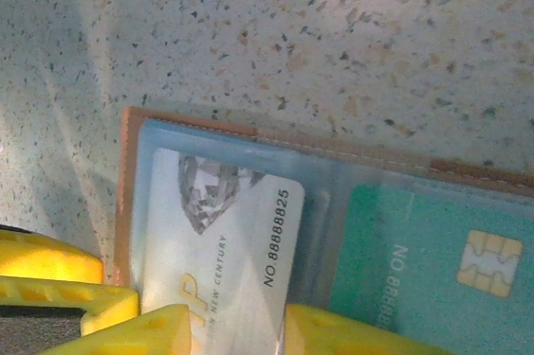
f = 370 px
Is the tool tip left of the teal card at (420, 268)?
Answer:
yes
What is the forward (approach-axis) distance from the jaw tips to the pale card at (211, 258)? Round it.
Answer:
about 2cm
